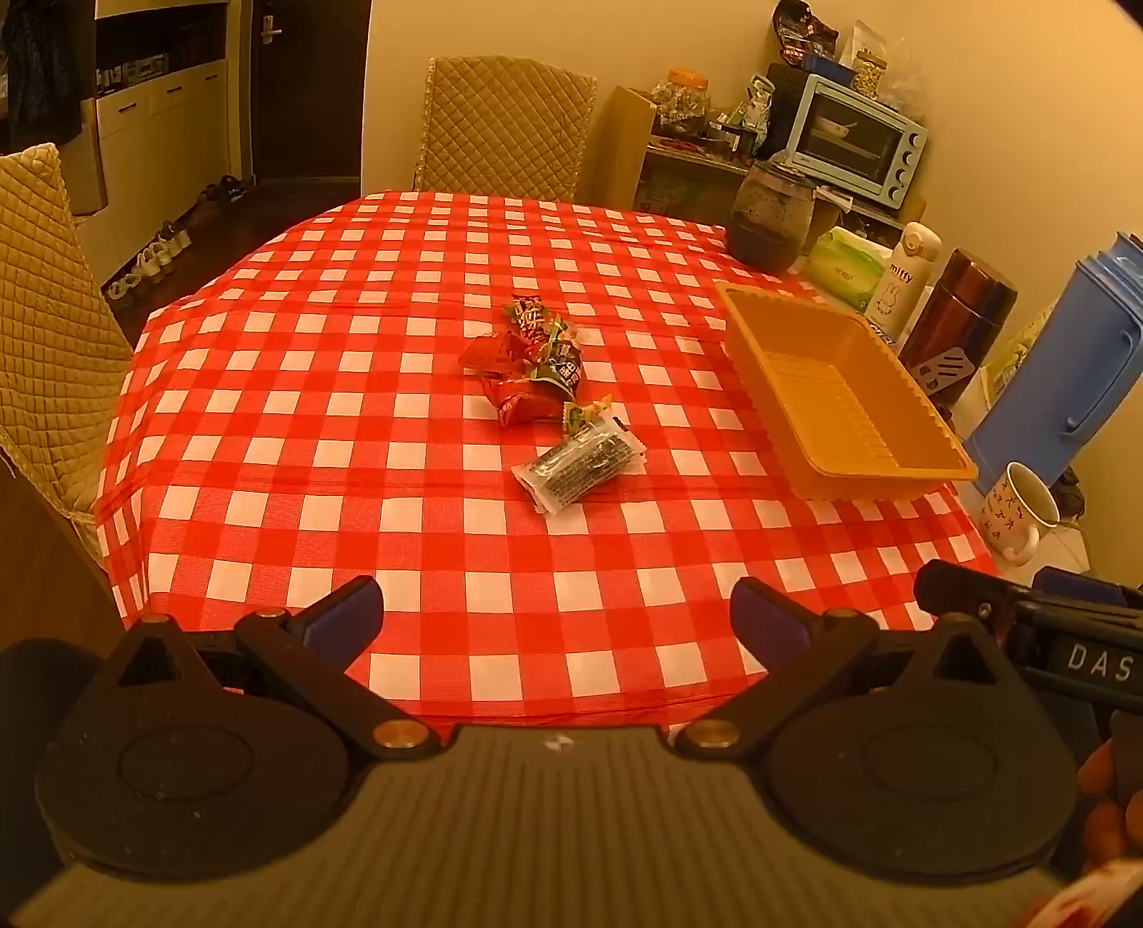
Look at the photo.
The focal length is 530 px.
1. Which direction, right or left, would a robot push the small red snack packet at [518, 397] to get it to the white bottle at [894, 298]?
Right.
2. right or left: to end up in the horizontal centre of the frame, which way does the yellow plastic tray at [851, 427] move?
Left.
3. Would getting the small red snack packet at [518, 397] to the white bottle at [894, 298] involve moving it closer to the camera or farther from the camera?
Farther.
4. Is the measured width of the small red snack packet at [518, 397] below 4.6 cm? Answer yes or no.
Yes.
